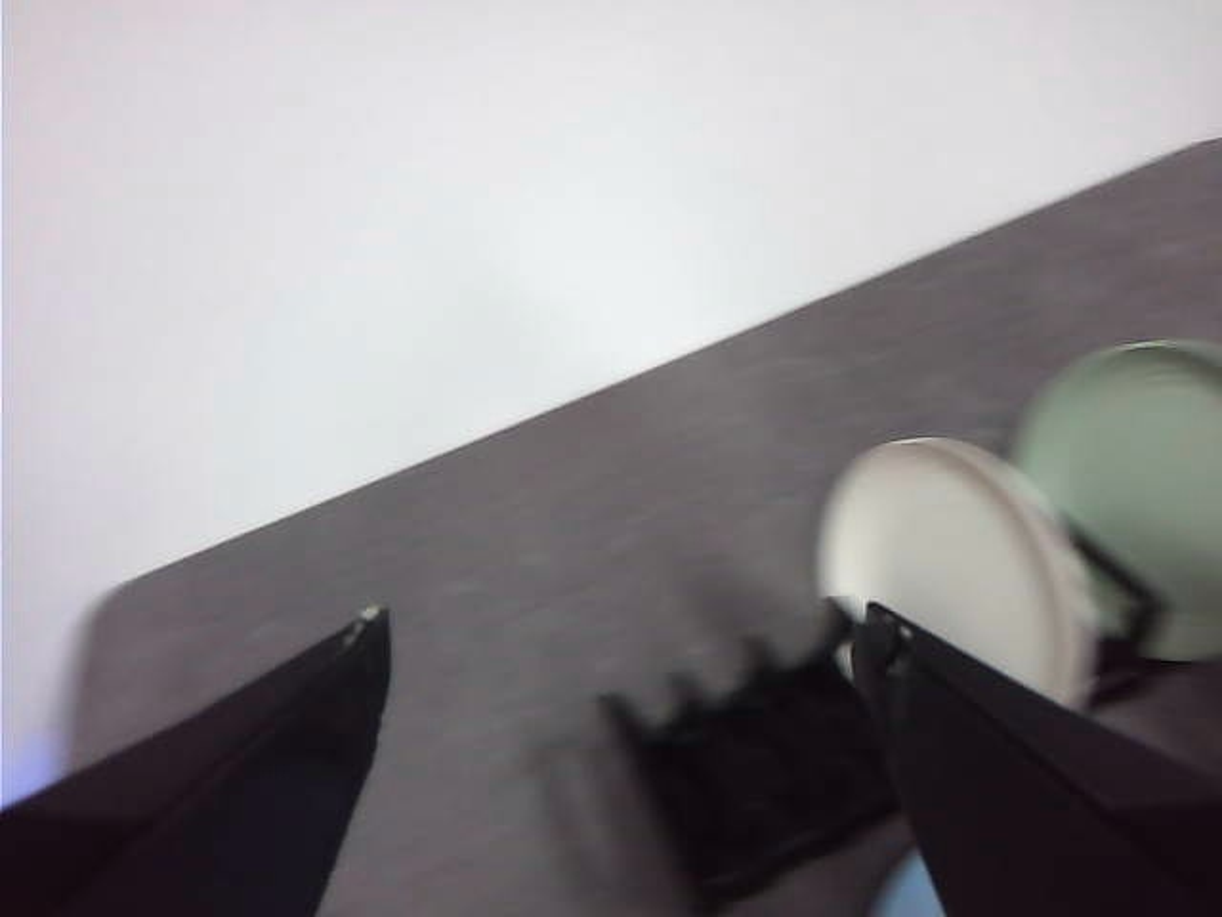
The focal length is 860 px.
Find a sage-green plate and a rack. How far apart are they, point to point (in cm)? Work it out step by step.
Sage-green plate: at (1138, 488), depth ~ 56.8 cm
Rack: at (766, 763), depth ~ 57.4 cm
Gap across the image ~ 30.2 cm
Depth gap = 57.4 - 56.8 = 0.6 cm
Straight-line distance = sqrt(gap across the image**2 + depth gap**2) = sqrt(30.2**2 + 0.6**2) = 30.2 cm
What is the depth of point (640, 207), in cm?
83.8
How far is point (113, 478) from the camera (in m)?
0.830
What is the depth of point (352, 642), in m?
0.115
